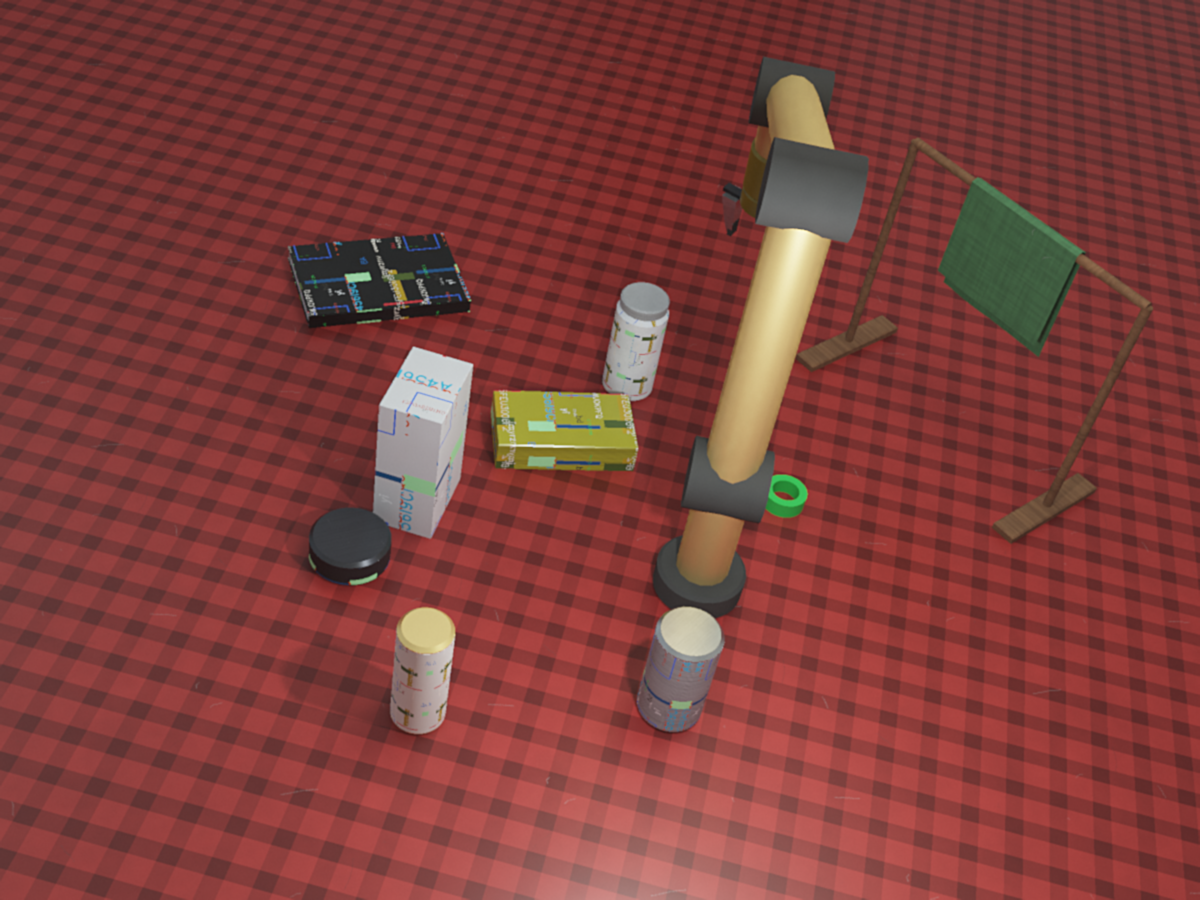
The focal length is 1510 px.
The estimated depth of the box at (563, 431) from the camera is 1.7 meters.
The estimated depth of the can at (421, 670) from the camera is 1.4 meters.
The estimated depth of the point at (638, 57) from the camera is 2.4 meters.
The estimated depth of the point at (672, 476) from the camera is 1.7 meters.
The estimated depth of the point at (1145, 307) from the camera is 1.6 meters.
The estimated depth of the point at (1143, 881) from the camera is 1.4 meters.
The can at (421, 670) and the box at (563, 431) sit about 0.4 meters from each other.
